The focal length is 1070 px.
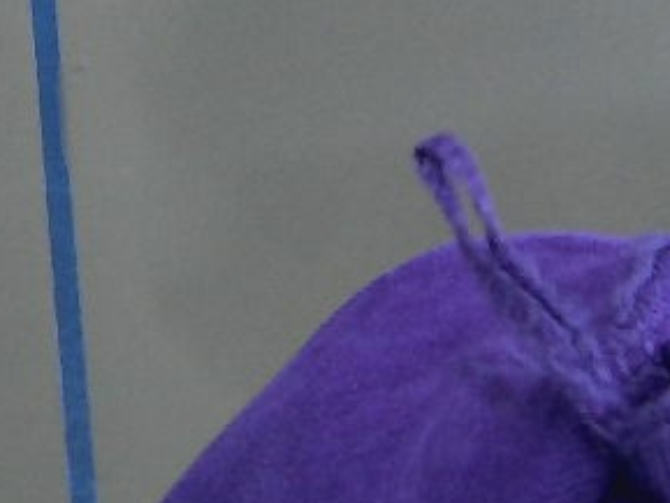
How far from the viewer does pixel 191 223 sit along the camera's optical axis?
0.387m

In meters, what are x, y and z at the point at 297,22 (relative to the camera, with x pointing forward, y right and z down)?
(0.381, -0.013, -0.082)

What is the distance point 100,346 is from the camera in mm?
392

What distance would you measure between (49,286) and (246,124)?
92mm

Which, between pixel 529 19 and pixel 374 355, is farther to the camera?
pixel 529 19

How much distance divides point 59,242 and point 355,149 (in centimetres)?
11.3

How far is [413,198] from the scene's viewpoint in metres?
0.373

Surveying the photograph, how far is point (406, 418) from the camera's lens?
0.594 feet

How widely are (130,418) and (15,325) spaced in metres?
0.055

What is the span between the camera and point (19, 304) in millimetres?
397

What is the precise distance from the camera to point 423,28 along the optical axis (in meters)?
0.373

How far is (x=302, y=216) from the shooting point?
380 millimetres

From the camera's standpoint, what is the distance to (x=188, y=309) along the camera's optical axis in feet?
1.269

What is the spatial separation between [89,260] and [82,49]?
0.077m

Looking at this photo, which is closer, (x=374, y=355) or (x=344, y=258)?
(x=374, y=355)

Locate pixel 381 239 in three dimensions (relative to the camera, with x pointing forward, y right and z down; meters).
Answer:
(0.375, 0.016, -0.004)

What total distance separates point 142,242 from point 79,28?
0.269 feet

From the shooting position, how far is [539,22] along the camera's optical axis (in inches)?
14.42

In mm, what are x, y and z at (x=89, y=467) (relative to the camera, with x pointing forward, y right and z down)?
(392, -87, 76)

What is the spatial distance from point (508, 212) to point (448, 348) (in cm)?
18.9
